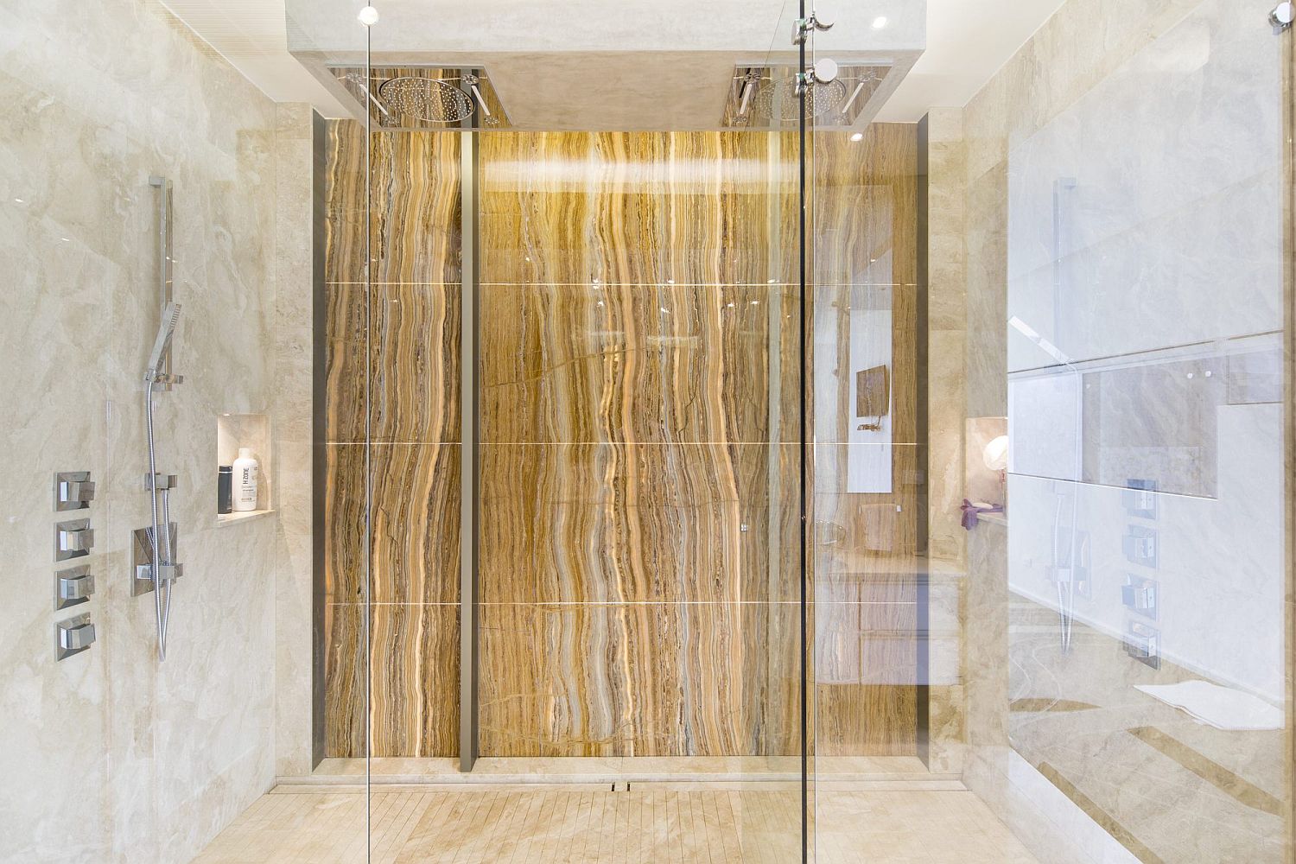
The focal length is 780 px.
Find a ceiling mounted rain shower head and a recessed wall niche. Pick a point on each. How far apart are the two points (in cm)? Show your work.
Ceiling mounted rain shower head: pixel (425, 98), depth ~ 253.4 cm
Recessed wall niche: pixel (230, 452), depth ~ 220.1 cm
Offset in the image plane ~ 123.6 cm
Depth offset = 253.4 - 220.1 = 33.3 cm
Distance = sqrt(offset in the image plane**2 + depth offset**2) = sqrt(123.6**2 + 33.3**2) = 128.0 cm
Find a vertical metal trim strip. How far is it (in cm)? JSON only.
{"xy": [469, 459], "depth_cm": 300.2}
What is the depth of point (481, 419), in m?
3.044
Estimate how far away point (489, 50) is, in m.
2.336
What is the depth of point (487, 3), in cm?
231.6
